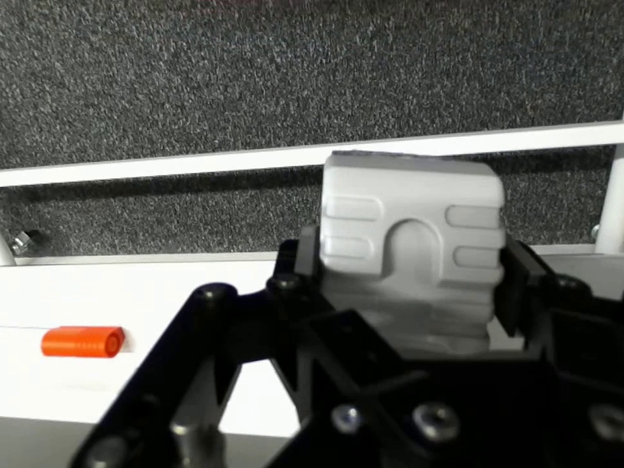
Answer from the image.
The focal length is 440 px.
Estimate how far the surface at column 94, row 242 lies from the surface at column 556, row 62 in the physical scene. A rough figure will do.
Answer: 104 cm.
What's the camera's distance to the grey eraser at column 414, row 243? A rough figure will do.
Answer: 15 cm.
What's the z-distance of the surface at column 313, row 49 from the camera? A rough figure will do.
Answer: 79 cm.
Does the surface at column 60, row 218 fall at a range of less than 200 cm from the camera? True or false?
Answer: True.
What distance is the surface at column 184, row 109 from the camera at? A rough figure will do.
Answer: 88 cm.
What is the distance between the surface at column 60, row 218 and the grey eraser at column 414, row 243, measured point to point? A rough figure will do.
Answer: 112 cm.
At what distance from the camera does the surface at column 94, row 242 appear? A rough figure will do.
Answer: 108 cm.
